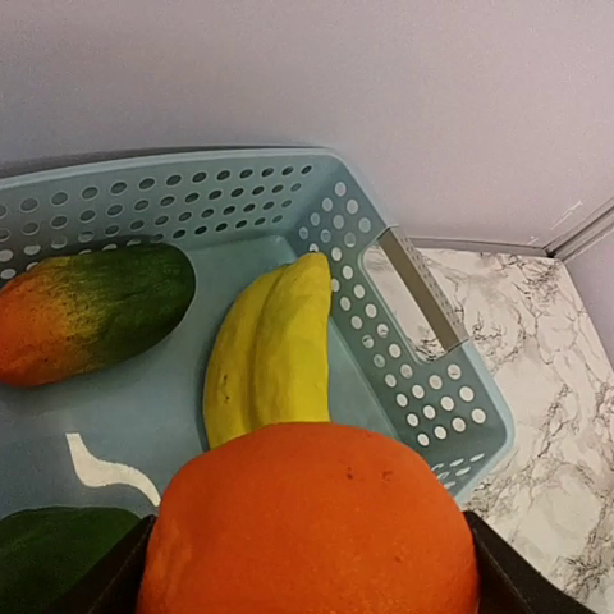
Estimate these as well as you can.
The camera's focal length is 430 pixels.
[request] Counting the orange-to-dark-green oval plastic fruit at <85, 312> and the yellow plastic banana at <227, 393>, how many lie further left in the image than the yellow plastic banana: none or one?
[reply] one
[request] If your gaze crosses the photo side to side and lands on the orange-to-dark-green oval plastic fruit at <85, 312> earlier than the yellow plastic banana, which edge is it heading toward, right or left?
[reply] right
